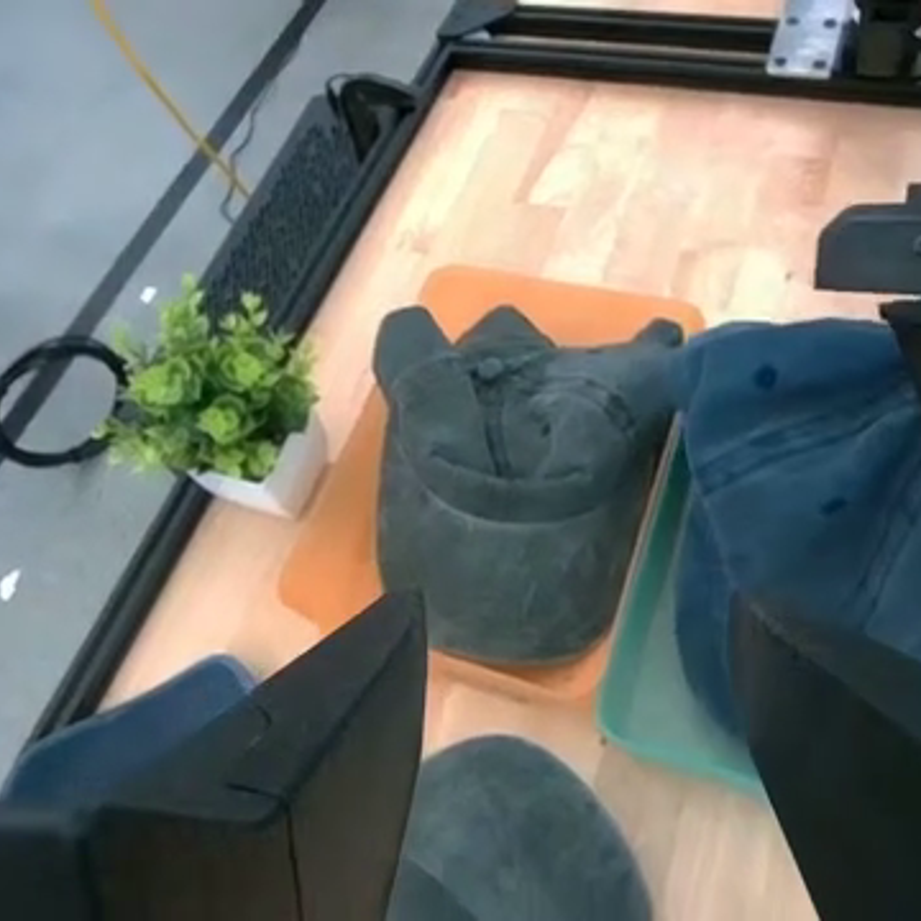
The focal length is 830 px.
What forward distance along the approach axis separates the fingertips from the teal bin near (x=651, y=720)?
approximately 290 millimeters
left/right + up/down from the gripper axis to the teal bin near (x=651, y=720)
right: 78 millimeters / down: 233 millimeters
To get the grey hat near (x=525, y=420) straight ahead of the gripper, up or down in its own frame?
down
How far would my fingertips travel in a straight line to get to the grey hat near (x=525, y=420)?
approximately 383 millimeters
